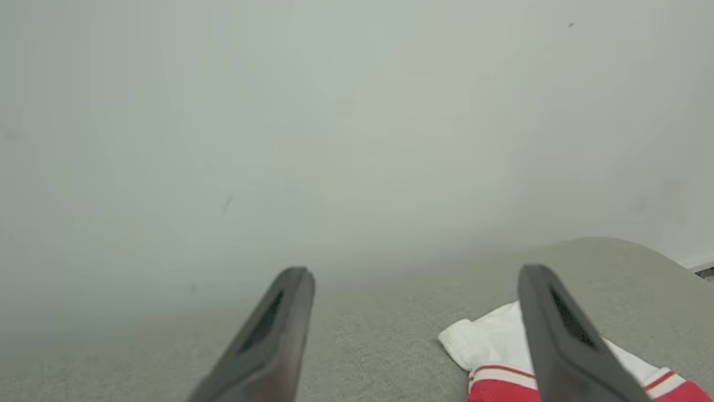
[INFO] camera-to-pixel x=521, y=101 distance: 60 centimeters
[INFO] less depth (pixel x=271, y=237 vs pixel x=144, y=159): Pixel x=144, y=159
[INFO] measured depth of pixel x=396, y=233: 60 centimeters
[INFO] range to pixel x=661, y=284: 47 centimeters
[INFO] pixel x=46, y=93 or pixel x=355, y=170 farther away: Pixel x=355, y=170
